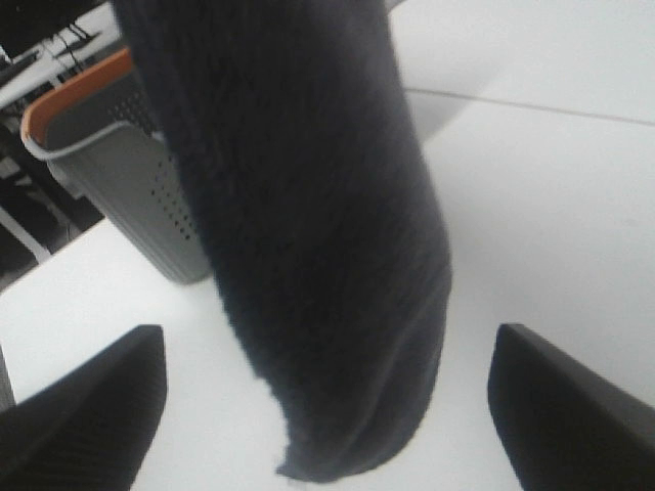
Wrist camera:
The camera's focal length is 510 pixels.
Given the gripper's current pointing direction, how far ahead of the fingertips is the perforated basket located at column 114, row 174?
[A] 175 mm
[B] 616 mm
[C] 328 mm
[C]
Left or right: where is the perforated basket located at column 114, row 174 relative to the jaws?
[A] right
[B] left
[B]
